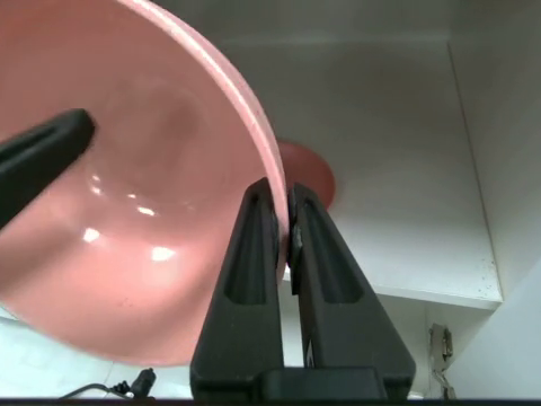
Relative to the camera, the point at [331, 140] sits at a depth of 48.0 cm.
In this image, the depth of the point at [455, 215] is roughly 38.4 cm.
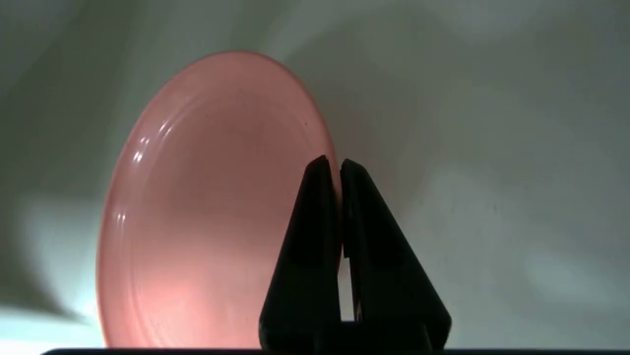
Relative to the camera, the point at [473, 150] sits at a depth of 15.9 cm.
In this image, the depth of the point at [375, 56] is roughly 21.3 cm.
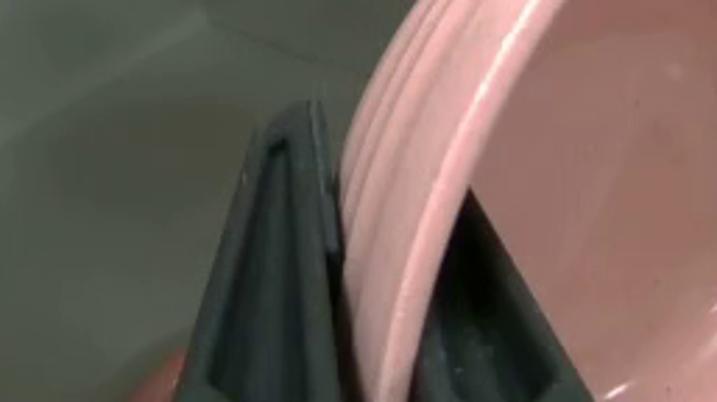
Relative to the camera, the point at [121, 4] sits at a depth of 69.4 cm.
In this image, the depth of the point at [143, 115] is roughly 65.9 cm.
